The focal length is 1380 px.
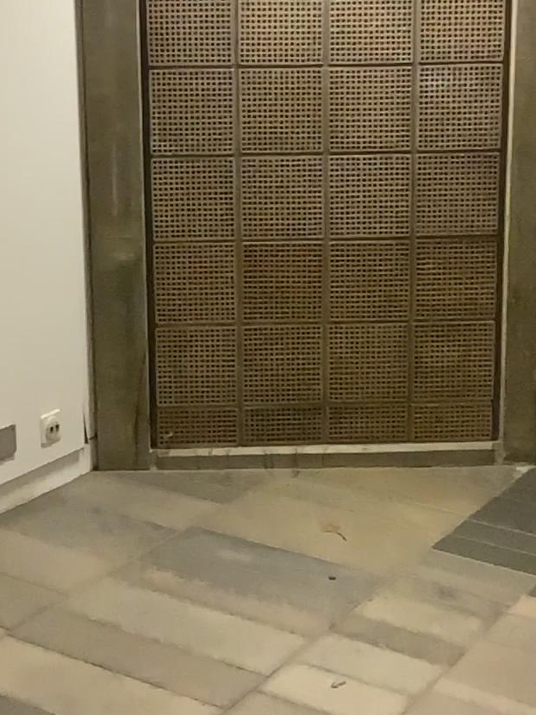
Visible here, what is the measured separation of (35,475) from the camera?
12.7ft

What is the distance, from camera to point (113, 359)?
4054mm

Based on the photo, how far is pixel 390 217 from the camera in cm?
397

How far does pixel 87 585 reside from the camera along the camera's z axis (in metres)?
3.38

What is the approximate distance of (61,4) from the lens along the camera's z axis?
12.0 feet

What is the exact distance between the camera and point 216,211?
3.95 meters

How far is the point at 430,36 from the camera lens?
3.83 meters

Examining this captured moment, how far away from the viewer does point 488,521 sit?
376 centimetres

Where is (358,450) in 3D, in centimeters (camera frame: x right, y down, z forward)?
(27, 27, 416)

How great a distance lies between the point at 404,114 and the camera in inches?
153

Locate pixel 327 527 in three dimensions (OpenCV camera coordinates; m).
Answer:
(0.16, 0.45, 3.72)
